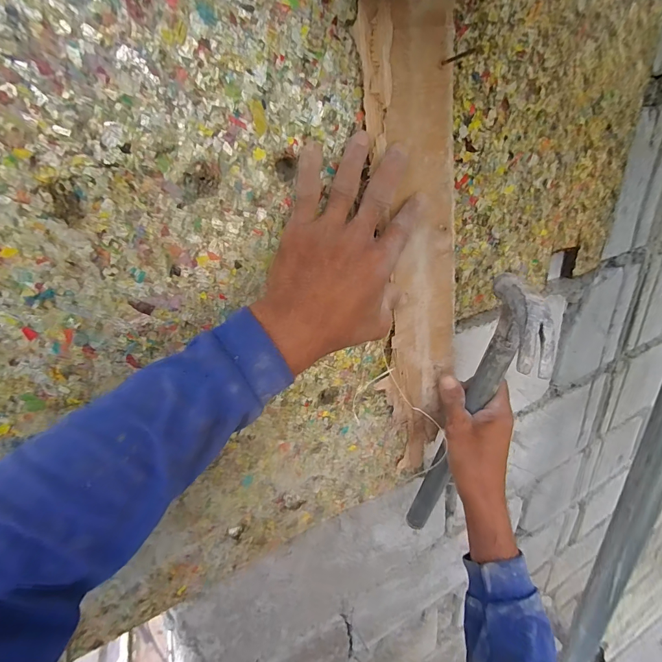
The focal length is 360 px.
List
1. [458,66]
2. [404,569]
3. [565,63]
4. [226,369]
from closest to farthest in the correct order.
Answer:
[226,369] → [458,66] → [565,63] → [404,569]

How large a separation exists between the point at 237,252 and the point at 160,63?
121mm

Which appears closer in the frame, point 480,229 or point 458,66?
point 458,66

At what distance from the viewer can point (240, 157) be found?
25.3cm

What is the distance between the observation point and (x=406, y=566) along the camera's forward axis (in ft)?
2.085

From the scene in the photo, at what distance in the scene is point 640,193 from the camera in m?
0.498

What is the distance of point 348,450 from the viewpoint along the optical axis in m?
0.402

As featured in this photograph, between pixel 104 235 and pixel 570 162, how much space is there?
0.458 m

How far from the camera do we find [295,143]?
0.265m

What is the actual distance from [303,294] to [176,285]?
9.4 centimetres

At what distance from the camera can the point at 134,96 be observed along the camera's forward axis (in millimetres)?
216

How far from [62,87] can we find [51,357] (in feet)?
0.534

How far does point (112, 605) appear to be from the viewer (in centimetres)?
34.3

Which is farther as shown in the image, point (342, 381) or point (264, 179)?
point (342, 381)

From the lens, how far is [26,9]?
7.29 inches

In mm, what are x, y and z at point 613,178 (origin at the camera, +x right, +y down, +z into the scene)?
(353, -190, 432)

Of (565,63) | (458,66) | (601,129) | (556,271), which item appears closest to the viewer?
(458,66)

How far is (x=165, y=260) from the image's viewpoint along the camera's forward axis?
258 millimetres

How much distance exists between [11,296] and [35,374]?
0.054 m

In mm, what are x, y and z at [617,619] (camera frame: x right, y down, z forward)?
(1496, 1500, 1877)

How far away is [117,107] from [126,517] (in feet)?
0.795

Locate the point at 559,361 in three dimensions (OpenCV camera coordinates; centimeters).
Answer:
(38.2, 5.0, 59.2)

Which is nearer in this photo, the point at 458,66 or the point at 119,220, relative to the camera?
the point at 119,220
